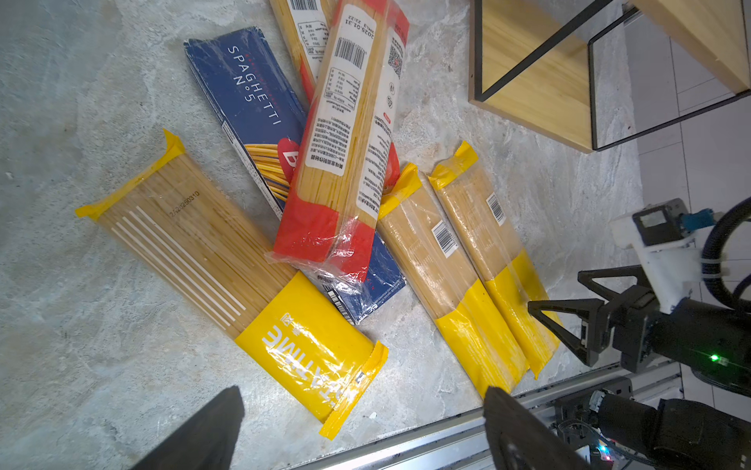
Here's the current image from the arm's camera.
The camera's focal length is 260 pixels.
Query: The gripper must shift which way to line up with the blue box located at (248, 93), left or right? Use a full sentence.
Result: Horizontally, the blue box located at (248, 93) is offset from the gripper to the left.
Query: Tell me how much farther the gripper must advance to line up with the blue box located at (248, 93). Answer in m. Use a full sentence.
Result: The axial distance from the jaws to the blue box located at (248, 93) is 0.193 m.
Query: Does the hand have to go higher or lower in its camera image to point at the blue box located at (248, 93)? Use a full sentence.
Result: To aim directly at the blue box located at (248, 93), the end effector must shift, in its own camera frame, up.
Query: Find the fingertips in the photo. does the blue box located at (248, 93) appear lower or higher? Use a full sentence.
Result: The blue box located at (248, 93) is higher in the photo.
